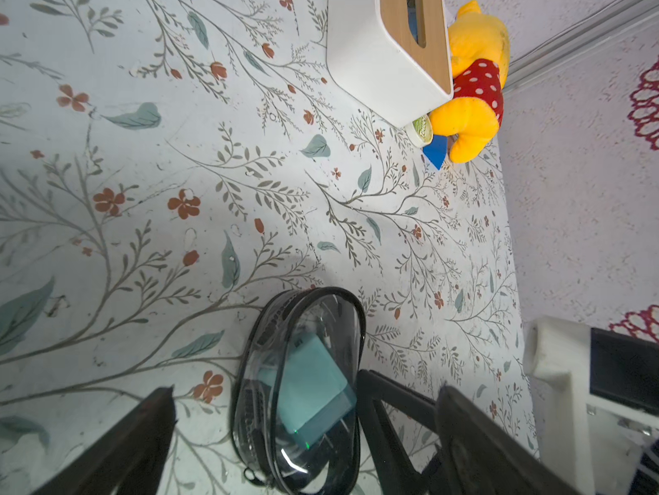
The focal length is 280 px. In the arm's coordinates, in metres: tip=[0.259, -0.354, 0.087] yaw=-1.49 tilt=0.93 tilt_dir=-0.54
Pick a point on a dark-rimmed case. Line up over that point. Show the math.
Dark-rimmed case: pixel (300, 384)
Where the gripper would land: (226, 369)
Offset right in the picture ≈ 0.028 m
Offset up in the picture ≈ -0.005 m
Picture right, in the arm's axes = (cos(yaw), sin(yaw)) = (cos(-1.49), sin(-1.49)) = (0.081, -0.997)
Picture up, in the arm's axes = (-sin(yaw), cos(yaw)) = (0.997, 0.081)
Move = offset right · picture right + offset up · picture up = 0.028 · (0.081, -0.997) + (-0.005) · (0.997, 0.081) = (-0.003, -0.028) m
New position = tip + move = (0.259, -0.354) + (-0.003, -0.028) = (0.256, -0.382) m
Length of the move = √((-0.003)² + (-0.028)²) = 0.028 m
Lined up to begin with (within 0.02 m)? 0.028 ≥ 0.02, so no
